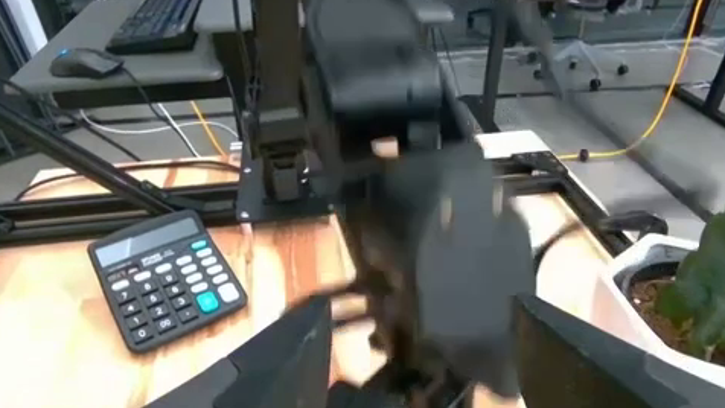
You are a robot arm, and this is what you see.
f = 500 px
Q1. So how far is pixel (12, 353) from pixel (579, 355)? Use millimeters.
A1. About 540 millimetres

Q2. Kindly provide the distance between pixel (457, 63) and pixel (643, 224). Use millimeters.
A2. About 3028 millimetres

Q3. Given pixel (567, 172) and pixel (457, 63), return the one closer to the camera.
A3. Pixel (567, 172)

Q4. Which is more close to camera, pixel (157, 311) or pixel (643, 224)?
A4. Pixel (157, 311)

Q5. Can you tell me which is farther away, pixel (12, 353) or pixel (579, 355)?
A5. Pixel (12, 353)

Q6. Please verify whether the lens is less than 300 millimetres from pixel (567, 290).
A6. No

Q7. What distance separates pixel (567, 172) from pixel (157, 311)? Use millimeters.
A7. About 546 millimetres

